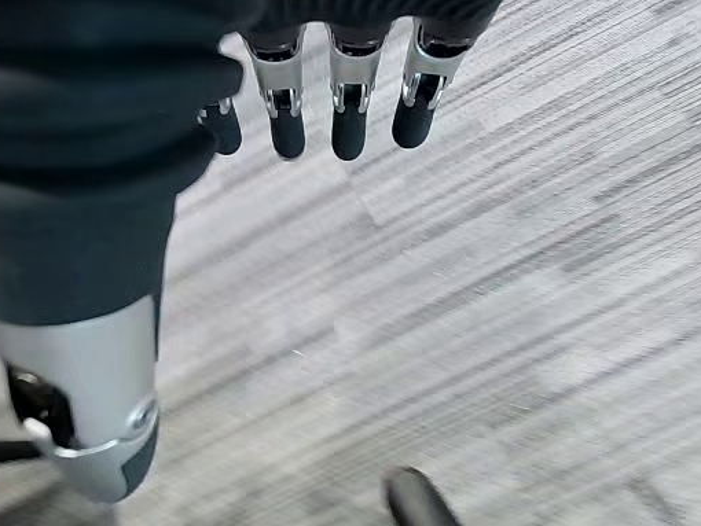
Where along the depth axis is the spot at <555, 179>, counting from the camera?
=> Close to 630 millimeters.
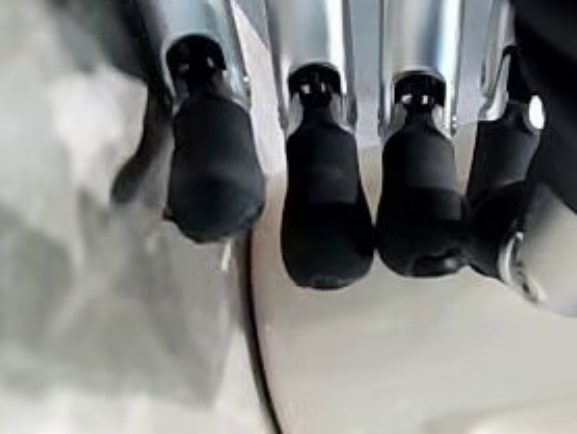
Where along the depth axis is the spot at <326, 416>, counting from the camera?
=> Close to 170 millimeters.
